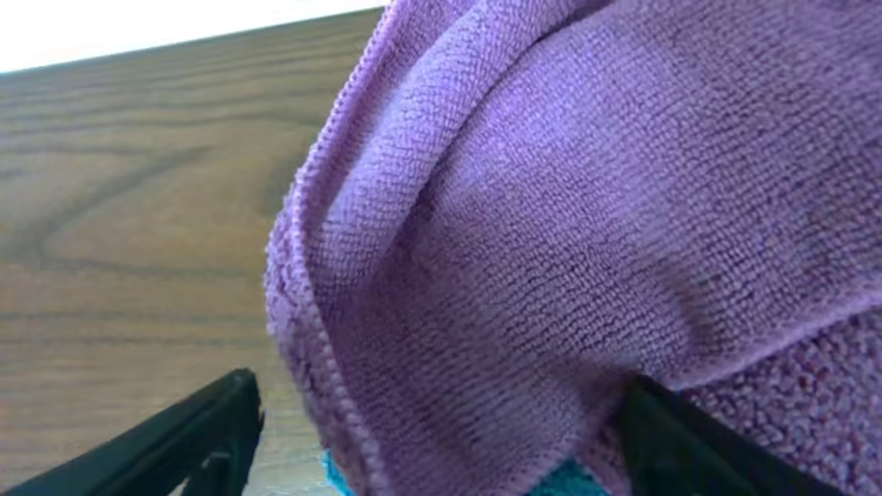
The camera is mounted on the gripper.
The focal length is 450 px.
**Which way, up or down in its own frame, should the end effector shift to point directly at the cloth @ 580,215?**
up

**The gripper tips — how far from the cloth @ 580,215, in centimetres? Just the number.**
5.5

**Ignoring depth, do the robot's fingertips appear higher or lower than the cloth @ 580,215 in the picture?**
lower

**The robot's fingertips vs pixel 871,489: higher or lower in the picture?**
higher

